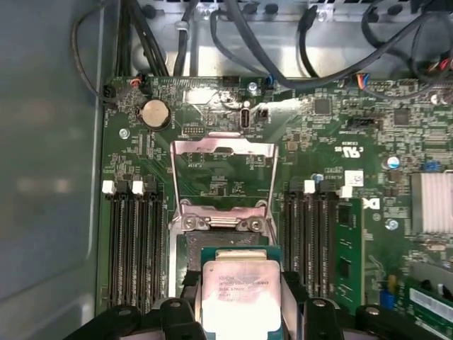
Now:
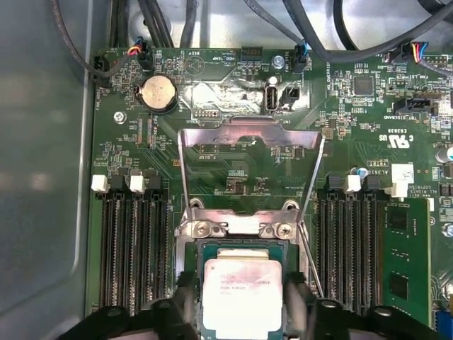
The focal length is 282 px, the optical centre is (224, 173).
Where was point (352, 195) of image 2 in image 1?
[308, 196]
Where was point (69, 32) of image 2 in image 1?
[84, 68]
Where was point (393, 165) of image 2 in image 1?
[346, 171]
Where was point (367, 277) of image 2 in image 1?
[323, 262]
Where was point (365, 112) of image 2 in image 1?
[324, 128]
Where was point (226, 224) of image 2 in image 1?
[209, 219]
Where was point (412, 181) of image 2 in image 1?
[361, 184]
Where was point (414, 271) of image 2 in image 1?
[354, 256]
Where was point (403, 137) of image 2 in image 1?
[354, 148]
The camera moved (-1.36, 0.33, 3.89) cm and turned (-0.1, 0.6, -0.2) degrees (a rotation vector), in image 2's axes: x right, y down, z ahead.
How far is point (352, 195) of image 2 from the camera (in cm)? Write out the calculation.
In image 1: (308, 196)
Lens distortion: small
With the camera's turn undone = (308, 196) rotated by (0.1, -0.6, 0.2) degrees = (305, 196)
Disparity in x = 305 - 352 = -47 px
Pixels from centre = 305 - 224 = 81 px
Depth = (focal length · move right - pixels from centre · move ahead) / disparity = (282 · (-1.36) - 81 · 3.89) / (-47) = (-383.52 - 315.09) / (-47) = -698.61 / (-47) = 14.9 cm
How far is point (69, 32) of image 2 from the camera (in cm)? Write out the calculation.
In image 1: (84, 68)
Lens distortion: small
With the camera's turn undone = (84, 68) rotated by (0.1, -0.6, 0.2) degrees = (81, 66)
Disparity in y = 66 - 32 = 34 px
Pixels from centre = 66 - 173 = -107 px
Depth = (focal length · move down - pixels from centre · move ahead) / disparity = (282 · 0.33 - (-107) · 3.89) / 34 = (93.06 - (-416.23)) / 34 = 509.29 / 34 = 15.0 cm
